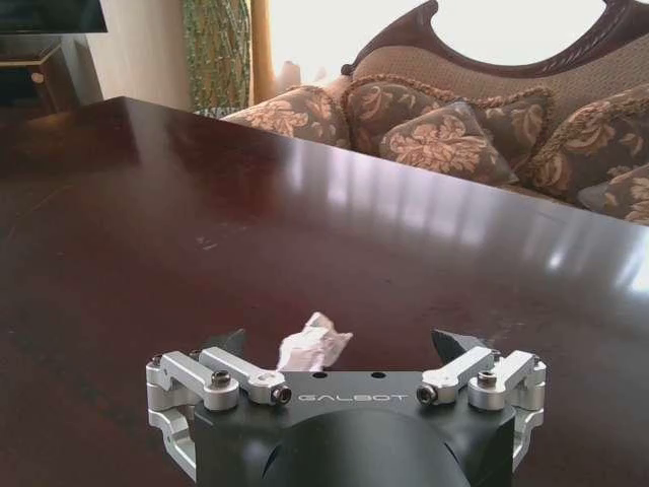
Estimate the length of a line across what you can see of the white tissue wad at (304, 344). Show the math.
Real span ≈ 2.9 cm
Edge pixels: (290, 335), (332, 363)
Apparent span = √((332 - 290)² + (363 - 335)²) = 50 px
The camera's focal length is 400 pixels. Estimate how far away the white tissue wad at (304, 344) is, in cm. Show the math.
Depth = focal length × real span / apparent span = 400 × 2.9 / 50 = 23.2 cm
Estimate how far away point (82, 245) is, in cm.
31.8
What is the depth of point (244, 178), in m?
0.431
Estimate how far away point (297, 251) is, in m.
0.323
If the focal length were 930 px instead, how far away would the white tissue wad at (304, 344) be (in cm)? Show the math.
Depth = focal length × real span / apparent span = 930 × 2.9 / 50 = 53.9 cm
